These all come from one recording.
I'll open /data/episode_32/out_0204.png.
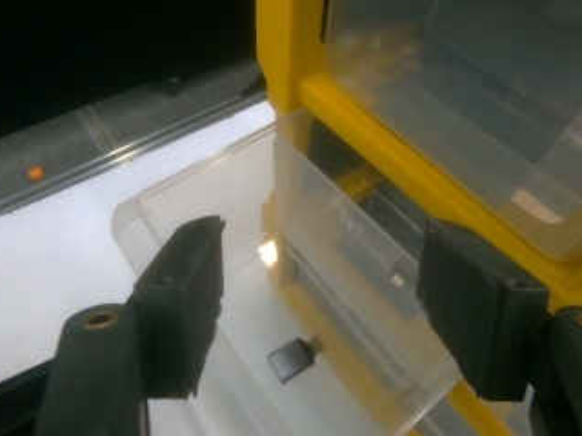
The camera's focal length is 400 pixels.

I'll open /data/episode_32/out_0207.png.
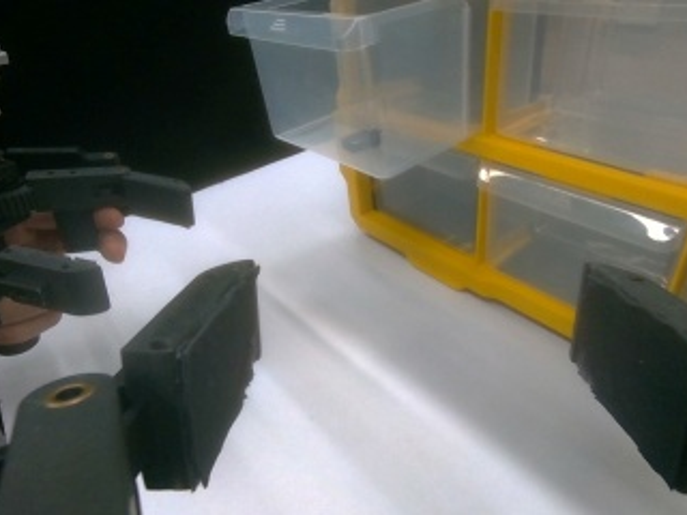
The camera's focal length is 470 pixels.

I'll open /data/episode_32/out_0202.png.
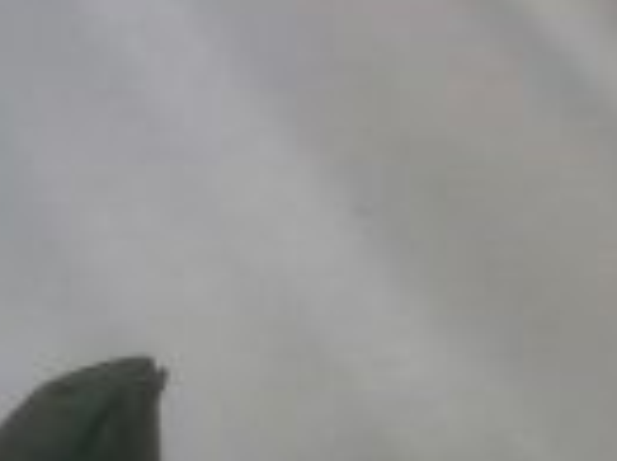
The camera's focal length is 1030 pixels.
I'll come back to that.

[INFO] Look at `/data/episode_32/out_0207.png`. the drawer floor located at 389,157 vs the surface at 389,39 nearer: The surface at 389,39.
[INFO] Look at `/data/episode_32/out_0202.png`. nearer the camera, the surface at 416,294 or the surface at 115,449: The surface at 115,449.
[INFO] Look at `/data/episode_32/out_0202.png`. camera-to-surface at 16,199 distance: 0.158 meters.
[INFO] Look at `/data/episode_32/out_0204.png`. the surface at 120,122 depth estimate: 1.314 meters.
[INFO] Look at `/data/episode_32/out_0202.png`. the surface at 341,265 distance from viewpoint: 0.153 meters.
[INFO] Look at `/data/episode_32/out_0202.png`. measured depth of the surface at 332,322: 0.148 meters.
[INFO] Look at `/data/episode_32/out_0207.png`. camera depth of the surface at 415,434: 0.255 meters.
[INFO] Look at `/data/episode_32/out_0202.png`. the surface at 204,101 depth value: 0.166 meters.
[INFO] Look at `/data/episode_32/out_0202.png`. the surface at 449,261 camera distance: 0.153 meters.
